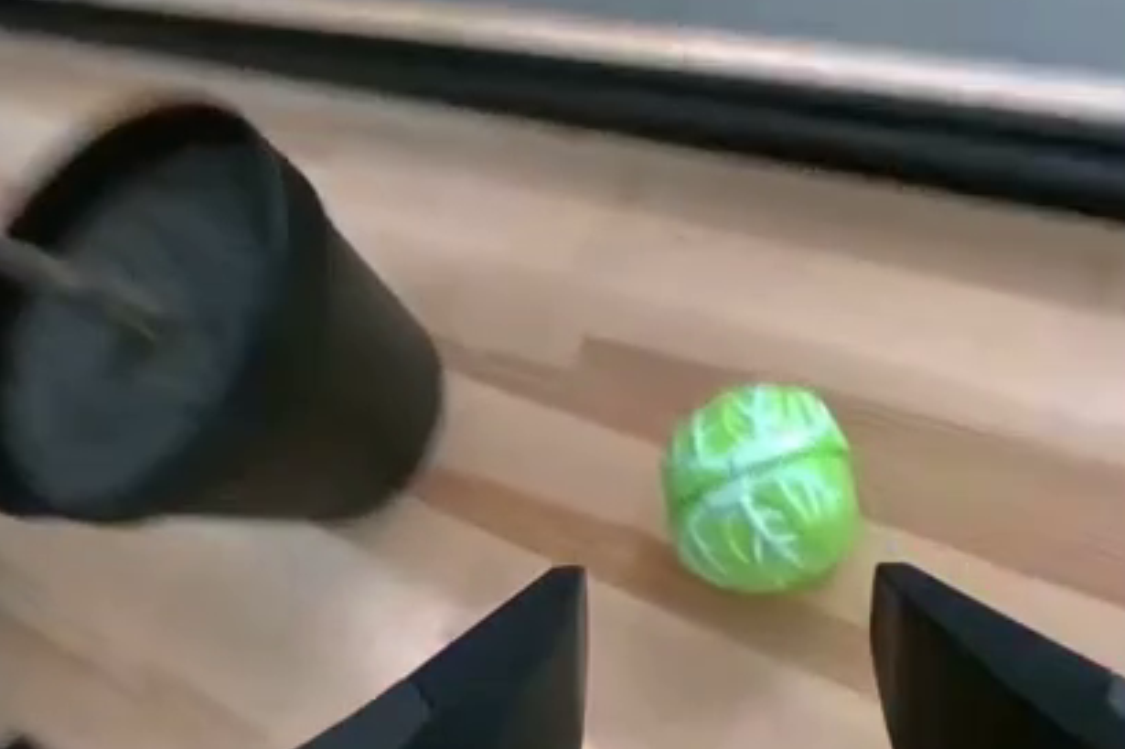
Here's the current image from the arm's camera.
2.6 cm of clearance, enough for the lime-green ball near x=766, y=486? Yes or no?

No

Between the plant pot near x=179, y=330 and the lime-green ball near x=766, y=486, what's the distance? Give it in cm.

~16.1 cm

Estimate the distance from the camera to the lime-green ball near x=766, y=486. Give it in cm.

~21.3 cm

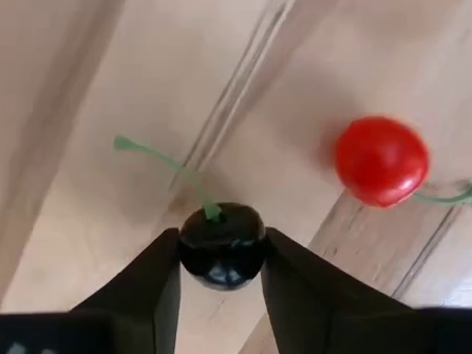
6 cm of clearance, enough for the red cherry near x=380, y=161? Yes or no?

Yes

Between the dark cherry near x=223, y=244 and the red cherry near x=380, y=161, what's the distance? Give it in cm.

~4.8 cm

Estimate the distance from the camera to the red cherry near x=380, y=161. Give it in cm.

~9.2 cm

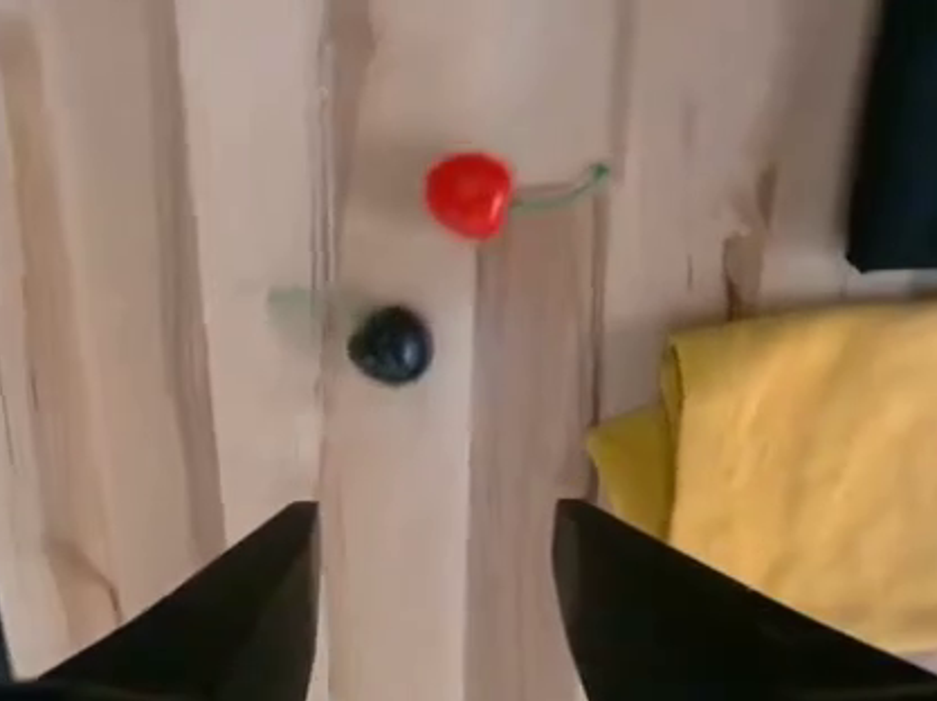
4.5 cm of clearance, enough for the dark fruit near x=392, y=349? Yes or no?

Yes

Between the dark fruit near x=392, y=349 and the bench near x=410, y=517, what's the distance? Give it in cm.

~7.0 cm

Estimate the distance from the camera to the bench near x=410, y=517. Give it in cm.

~26.0 cm

